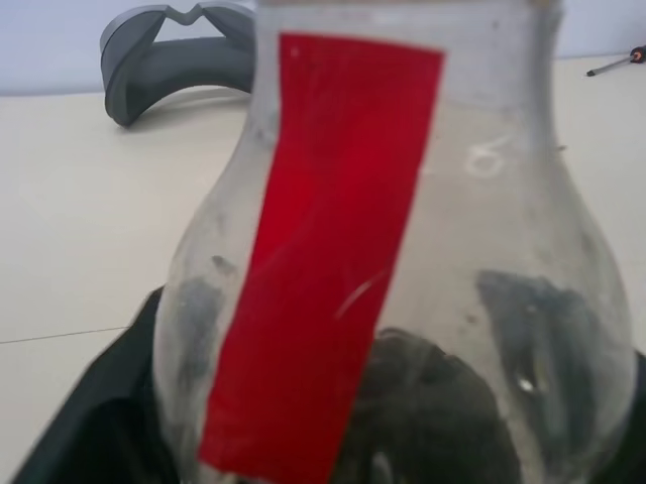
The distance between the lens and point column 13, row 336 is 0.180 meters.
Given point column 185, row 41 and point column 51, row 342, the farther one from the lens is point column 185, row 41.
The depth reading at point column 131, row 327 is 0.074 meters.
